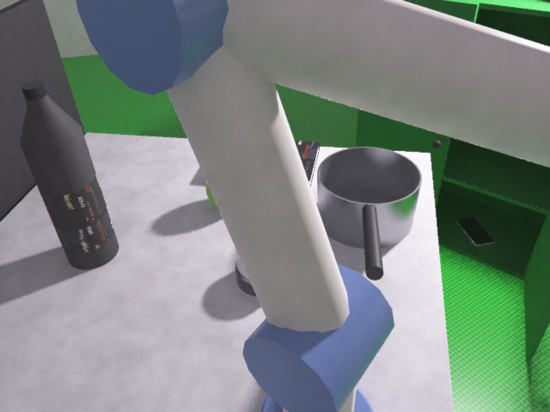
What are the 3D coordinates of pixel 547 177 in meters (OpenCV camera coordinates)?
(0.904, -0.096, 1.673)

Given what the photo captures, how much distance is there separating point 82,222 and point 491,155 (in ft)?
4.97

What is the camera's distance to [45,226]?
0.89m

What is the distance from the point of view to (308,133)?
8.418ft

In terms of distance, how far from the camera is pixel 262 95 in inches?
13.34

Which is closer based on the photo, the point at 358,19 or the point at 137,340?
the point at 358,19

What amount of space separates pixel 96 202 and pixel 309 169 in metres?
0.42

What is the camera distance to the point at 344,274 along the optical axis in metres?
0.46

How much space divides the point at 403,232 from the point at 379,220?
0.07m

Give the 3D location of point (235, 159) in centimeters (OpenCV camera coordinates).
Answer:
(-2.8, -3.3, 34.4)

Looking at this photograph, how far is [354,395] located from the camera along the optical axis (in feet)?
1.63

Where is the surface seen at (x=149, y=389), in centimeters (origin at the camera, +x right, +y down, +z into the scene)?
(-16.2, 23.8, 62.1)

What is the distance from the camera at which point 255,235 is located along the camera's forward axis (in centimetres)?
37.2

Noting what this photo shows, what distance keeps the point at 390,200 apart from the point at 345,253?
165 mm

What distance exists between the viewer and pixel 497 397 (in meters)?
1.38

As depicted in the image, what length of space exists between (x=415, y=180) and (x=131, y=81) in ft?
2.00

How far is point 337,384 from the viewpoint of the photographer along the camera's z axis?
39.7 cm

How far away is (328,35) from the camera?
306 mm

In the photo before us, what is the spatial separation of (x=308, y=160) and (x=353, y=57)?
26.93 inches
